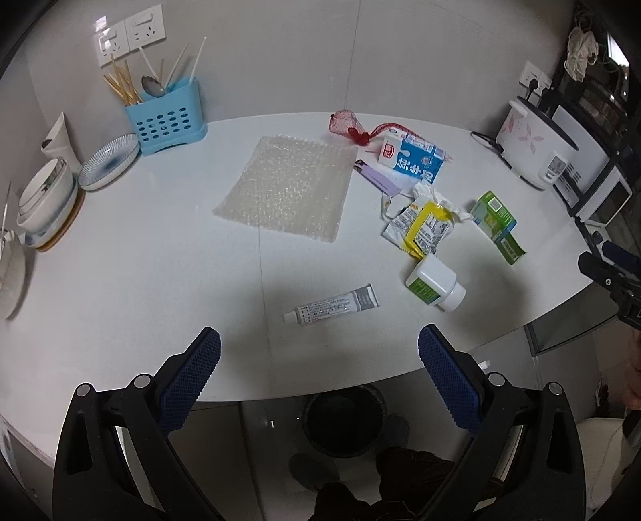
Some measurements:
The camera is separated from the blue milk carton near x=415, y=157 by 370 millimetres.
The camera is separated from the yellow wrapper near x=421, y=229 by 325 millimetres.
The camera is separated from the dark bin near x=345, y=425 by 859 millimetres.
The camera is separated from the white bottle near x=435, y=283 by 256 millimetres.
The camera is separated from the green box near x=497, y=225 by 324 millimetres.
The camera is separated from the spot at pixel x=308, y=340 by 255 millimetres.
